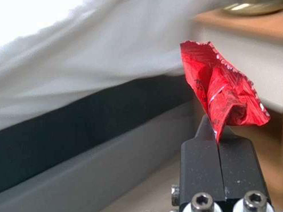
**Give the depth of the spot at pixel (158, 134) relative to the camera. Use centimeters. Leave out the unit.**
108.6

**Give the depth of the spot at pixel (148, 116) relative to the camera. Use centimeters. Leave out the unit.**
102.3

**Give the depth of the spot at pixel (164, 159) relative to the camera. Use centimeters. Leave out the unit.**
114.4

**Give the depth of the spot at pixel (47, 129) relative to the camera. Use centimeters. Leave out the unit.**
84.8

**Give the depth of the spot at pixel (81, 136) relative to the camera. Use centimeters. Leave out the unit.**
90.4

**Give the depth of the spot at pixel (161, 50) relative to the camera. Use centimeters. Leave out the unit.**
93.2

